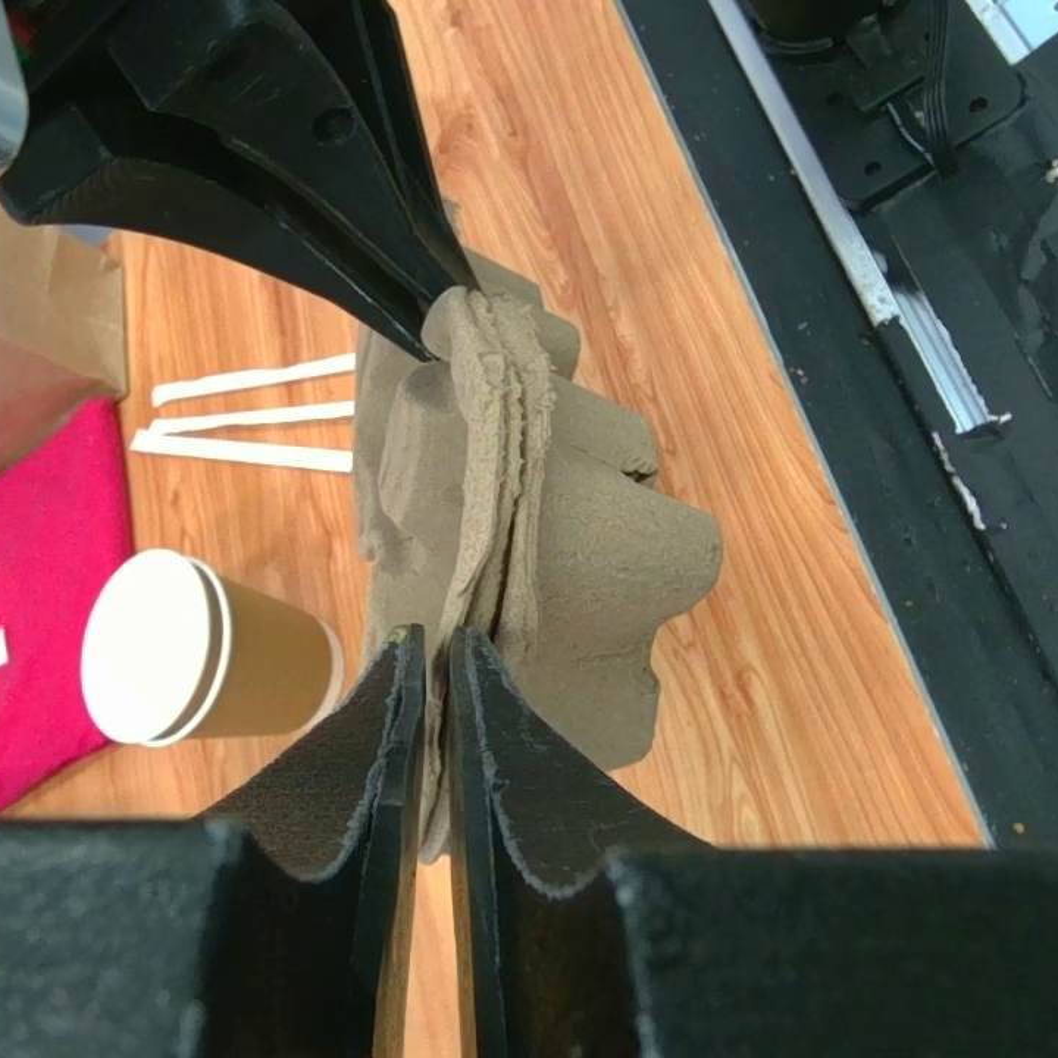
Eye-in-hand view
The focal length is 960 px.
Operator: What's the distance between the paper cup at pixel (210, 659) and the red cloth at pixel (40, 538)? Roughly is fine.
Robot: 32 cm.
